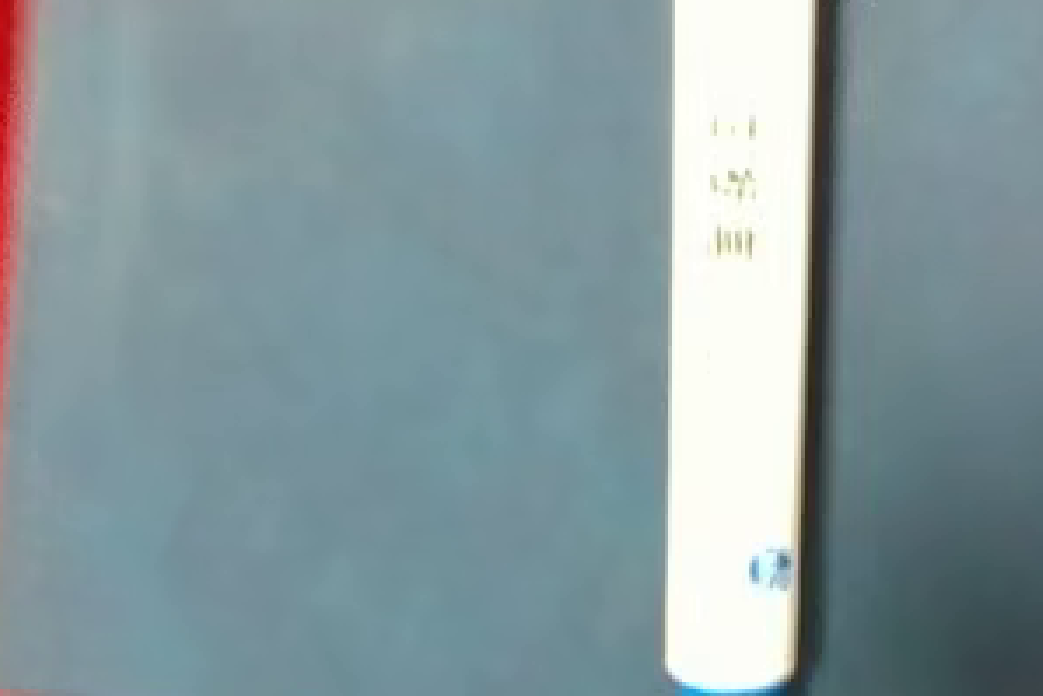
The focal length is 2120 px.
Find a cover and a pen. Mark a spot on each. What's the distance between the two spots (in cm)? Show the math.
Cover: pixel (306, 309), depth ≈ 26.0 cm
Pen: pixel (747, 274), depth ≈ 24.7 cm
Difference across the image ≈ 5.3 cm
Depth difference = 26.0 - 24.7 = 1.3 cm
Total distance = √(difference across the image² + depth difference²) = √(5.3² + 1.3²) = 5.5 cm
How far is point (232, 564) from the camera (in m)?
0.273
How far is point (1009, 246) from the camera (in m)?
0.258
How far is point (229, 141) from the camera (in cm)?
25.2
